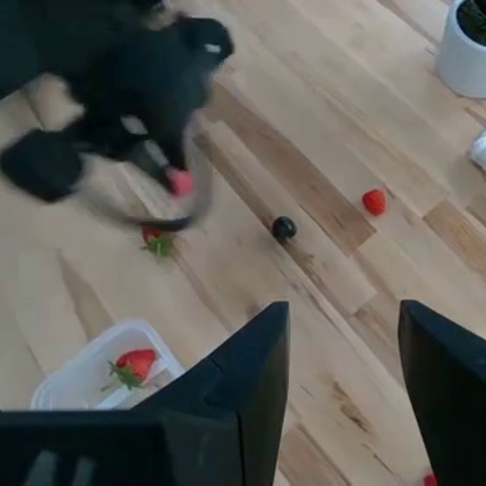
What is the depth gap between the gripper fingertips and the red berry at pixel (158, 240), along the approach direction only? Reply in plain English. Only counting the approach direction, the red berry at pixel (158, 240) is forward of the fingertip plane by 341mm.
Is the tool tip left of the red berry at pixel (158, 240)? Return a boolean. false
